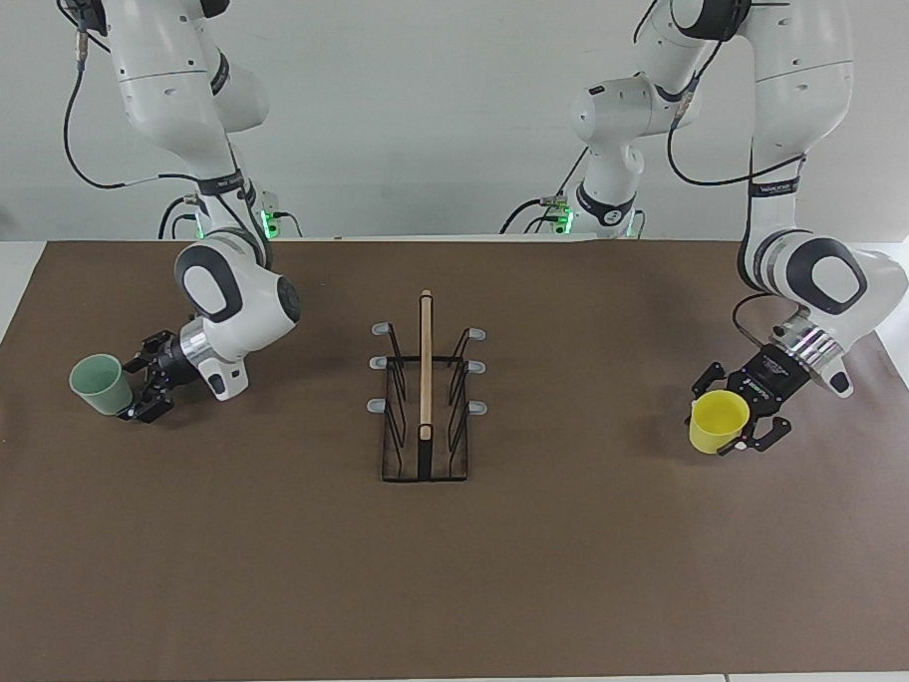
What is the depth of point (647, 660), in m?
0.796
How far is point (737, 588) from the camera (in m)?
0.855
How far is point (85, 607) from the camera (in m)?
0.826
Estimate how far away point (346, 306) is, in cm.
114.5
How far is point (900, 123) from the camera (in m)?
1.810
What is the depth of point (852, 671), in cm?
80.0
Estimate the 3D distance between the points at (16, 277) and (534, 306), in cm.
98.7
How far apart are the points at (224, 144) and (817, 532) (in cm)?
102.7
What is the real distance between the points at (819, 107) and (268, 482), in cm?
90.6
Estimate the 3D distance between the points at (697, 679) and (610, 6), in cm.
146.0
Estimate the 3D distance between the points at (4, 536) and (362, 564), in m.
0.516
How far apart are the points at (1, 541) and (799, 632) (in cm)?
111.7
